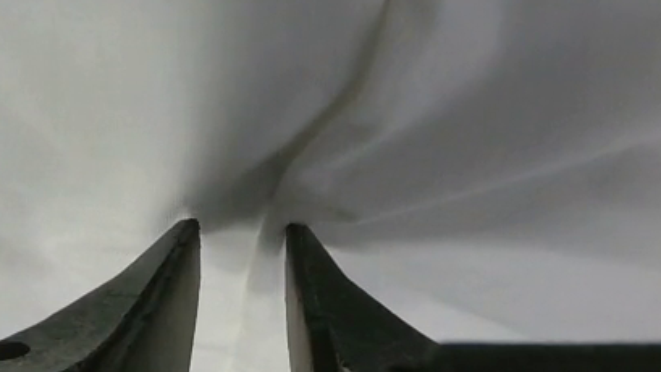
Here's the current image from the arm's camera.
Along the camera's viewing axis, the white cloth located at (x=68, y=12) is 4.4 in out.
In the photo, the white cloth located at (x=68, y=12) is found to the left of the gripper.
